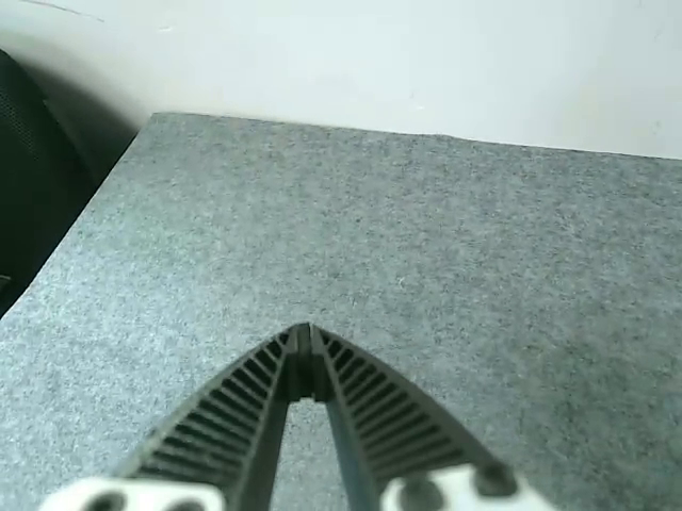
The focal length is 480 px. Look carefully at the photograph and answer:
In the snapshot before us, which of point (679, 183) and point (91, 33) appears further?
point (91, 33)

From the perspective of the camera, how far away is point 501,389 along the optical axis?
0.372m

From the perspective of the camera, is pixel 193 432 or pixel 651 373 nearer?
pixel 193 432

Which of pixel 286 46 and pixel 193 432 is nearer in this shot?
pixel 193 432

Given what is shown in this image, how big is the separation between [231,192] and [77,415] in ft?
0.855

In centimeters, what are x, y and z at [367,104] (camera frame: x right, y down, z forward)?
(3.0, -16.5, 52.2)

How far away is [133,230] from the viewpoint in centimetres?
52.1

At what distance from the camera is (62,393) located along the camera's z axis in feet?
1.405

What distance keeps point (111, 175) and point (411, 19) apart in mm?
384

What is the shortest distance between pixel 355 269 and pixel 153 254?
213 millimetres

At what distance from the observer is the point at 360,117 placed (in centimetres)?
54.0

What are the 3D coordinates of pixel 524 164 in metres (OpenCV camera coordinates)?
(0.187, -0.093, 0.487)

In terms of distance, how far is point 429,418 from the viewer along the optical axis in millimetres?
94

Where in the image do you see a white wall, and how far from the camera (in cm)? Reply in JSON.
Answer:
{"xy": [426, 54], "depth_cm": 45.4}

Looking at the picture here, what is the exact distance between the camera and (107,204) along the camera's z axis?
0.549 metres

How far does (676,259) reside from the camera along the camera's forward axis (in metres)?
0.407

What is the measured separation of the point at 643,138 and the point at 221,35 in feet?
1.415

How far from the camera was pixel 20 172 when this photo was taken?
52.0cm
